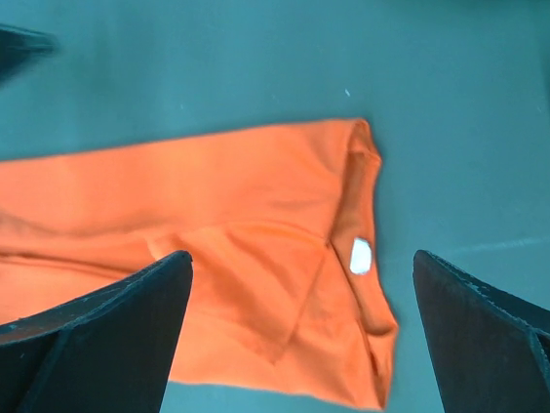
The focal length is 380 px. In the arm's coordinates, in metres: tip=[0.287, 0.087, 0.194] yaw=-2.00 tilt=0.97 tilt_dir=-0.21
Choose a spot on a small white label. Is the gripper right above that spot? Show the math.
Small white label: at (362, 251)
Where the gripper would land: (365, 243)
Error right in the image ≈ -0.003 m
Error up in the image ≈ -0.007 m
Image right, in the arm's axes = (cos(yaw), sin(yaw)) = (cos(-2.00), sin(-2.00)) = (-0.416, -0.909)
Image up, in the arm's axes = (-sin(yaw), cos(yaw)) = (0.909, -0.416)
Move = error right · image right + error up · image up = -0.003 · (-0.416, -0.909) + (-0.007) · (0.909, -0.416) = (-0.005, 0.006) m
Target = tip + move = (0.287, 0.087) + (-0.005, 0.006) = (0.282, 0.093) m
Distance to move = √((-0.005)² + 0.006²) = 0.008 m
Lined up (within 0.02 m)? 0.008 < 0.02, so yes
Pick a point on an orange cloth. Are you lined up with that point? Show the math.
Orange cloth: at (266, 205)
Where the gripper would land: (365, 243)
Error right in the image ≈ -0.085 m
Error up in the image ≈ 0.032 m
Image right, in the arm's axes = (cos(yaw), sin(yaw)) = (cos(-2.00), sin(-2.00)) = (-0.416, -0.909)
Image up, in the arm's axes = (-sin(yaw), cos(yaw)) = (0.909, -0.416)
Move = error right · image right + error up · image up = -0.085 · (-0.416, -0.909) + 0.032 · (0.909, -0.416) = (0.064, 0.064) m
Target = tip + move = (0.287, 0.087) + (0.064, 0.064) = (0.351, 0.151) m
Distance to move = √(0.064² + 0.064²) = 0.091 m
Lined up (within 0.02 m)? 0.091 ≥ 0.02, so no
